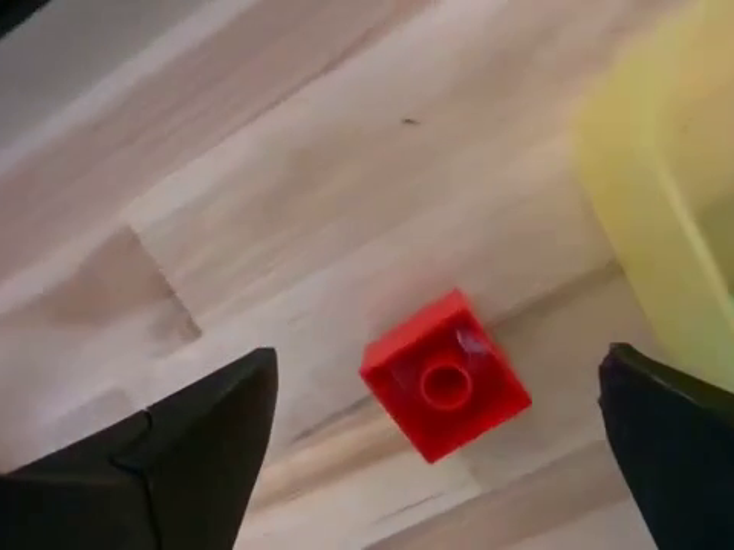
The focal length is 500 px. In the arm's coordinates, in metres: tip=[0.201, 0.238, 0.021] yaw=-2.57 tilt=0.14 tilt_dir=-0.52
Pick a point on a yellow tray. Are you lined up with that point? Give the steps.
Yellow tray: at (662, 229)
Going straight down, the gripper lands at: (434, 342)
Error right in the image ~ 0.061 m
Error up in the image ~ 0.026 m
Image right, in the arm's axes = (cos(yaw), sin(yaw)) = (cos(-2.57), sin(-2.57)) = (-0.841, -0.541)
Image up, in the arm's axes = (-sin(yaw), cos(yaw)) = (0.541, -0.841)
Move = error right * image right + error up * image up = 0.061 * (-0.841, -0.541) + 0.026 * (0.541, -0.841) = (-0.037, -0.055) m
New position = tip + move = (0.201, 0.238) + (-0.037, -0.055) = (0.164, 0.183) m
Length of the move = sqrt((-0.037)**2 + (-0.055)**2) = 0.066 m
Lined up (within 0.02 m)? 0.066 >= 0.02, so no
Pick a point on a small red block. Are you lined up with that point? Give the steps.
Small red block: at (442, 375)
Going straight down, the gripper lands at: (434, 342)
Error right in the image ~ 0.002 m
Error up in the image ~ -0.010 m
Image right, in the arm's axes = (cos(yaw), sin(yaw)) = (cos(-2.57), sin(-2.57)) = (-0.841, -0.541)
Image up, in the arm's axes = (-sin(yaw), cos(yaw)) = (0.541, -0.841)
Move = error right * image right + error up * image up = 0.002 * (-0.841, -0.541) + (-0.010) * (0.541, -0.841) = (-0.007, 0.007) m
New position = tip + move = (0.201, 0.238) + (-0.007, 0.007) = (0.194, 0.245) m
Length of the move = sqrt((-0.007)**2 + 0.007**2) = 0.010 m
Lined up (within 0.02 m)? 0.010 < 0.02, so yes
